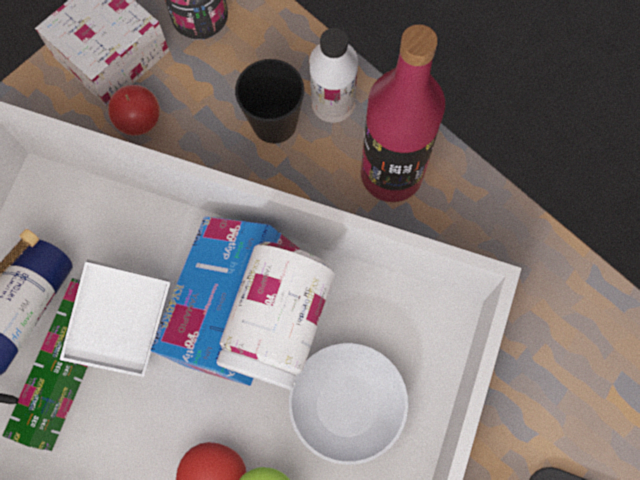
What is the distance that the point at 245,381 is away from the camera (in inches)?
32.45

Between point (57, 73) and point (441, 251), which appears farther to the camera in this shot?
point (57, 73)

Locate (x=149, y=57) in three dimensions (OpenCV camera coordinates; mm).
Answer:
(-212, -227, 982)

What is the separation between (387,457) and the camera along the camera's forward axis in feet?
2.812

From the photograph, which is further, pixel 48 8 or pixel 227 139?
pixel 48 8

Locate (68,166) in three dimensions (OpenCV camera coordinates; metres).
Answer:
(-0.305, -0.089, 0.960)

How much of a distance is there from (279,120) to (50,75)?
32.6 centimetres

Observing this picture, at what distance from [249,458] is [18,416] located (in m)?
0.247

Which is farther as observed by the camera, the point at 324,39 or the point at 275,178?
the point at 275,178

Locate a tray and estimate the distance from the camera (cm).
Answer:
[115, 318], 84.5 cm

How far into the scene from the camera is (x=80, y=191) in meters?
0.950

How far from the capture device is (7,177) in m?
0.935

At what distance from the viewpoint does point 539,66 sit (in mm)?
1871

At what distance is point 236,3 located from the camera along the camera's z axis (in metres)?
1.027

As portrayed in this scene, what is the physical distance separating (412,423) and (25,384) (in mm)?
419

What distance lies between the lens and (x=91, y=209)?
94.4 cm

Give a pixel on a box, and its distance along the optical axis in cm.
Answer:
(48,385), 83.5 cm

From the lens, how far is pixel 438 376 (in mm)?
882

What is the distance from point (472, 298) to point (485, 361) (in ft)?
0.484
